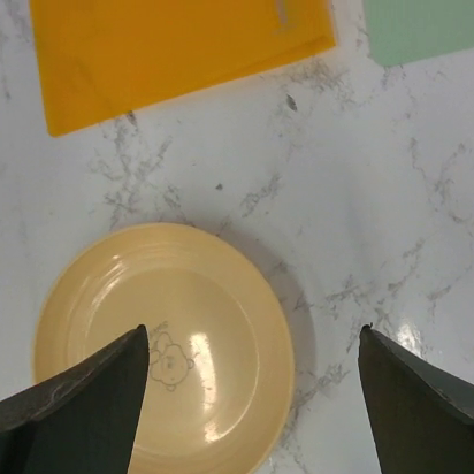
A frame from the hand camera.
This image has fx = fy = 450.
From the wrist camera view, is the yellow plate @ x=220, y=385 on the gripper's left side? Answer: Yes.
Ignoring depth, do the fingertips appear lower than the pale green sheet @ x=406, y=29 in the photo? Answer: Yes.
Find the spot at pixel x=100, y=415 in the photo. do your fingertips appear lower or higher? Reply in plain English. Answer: The fingertips are higher in the photo.
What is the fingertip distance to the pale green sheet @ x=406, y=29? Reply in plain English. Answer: 274 millimeters from the fingertips.
